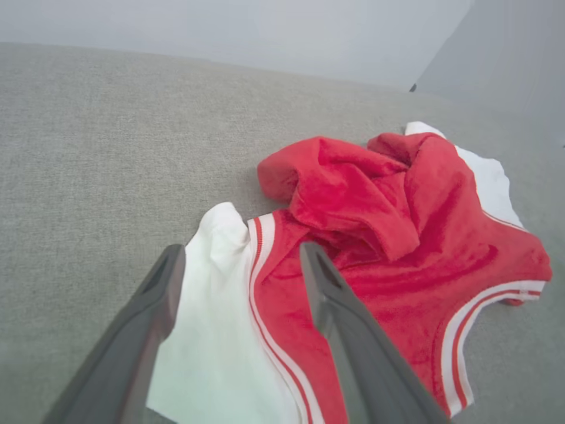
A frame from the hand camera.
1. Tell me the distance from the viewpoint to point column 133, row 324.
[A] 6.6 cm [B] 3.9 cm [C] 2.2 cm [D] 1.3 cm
[A] 6.6 cm
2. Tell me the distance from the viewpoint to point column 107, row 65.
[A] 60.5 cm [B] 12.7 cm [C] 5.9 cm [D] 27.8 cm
[D] 27.8 cm
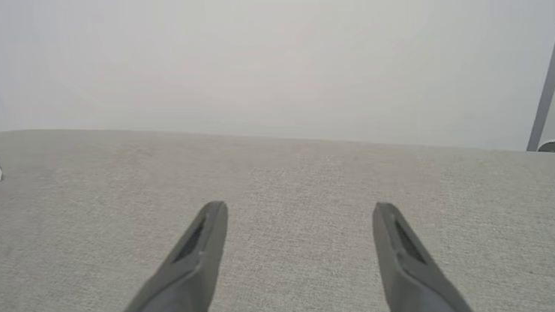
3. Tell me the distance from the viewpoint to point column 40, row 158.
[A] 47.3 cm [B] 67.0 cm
[A] 47.3 cm
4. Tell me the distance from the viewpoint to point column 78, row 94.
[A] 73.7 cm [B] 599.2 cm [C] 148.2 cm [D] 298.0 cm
[A] 73.7 cm
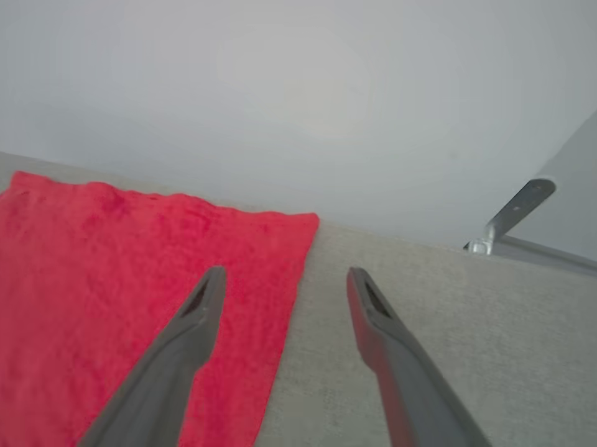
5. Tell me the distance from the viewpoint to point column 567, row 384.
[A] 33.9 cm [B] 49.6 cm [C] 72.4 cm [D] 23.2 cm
[D] 23.2 cm
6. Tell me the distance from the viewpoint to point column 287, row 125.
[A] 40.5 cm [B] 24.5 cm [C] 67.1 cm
[A] 40.5 cm
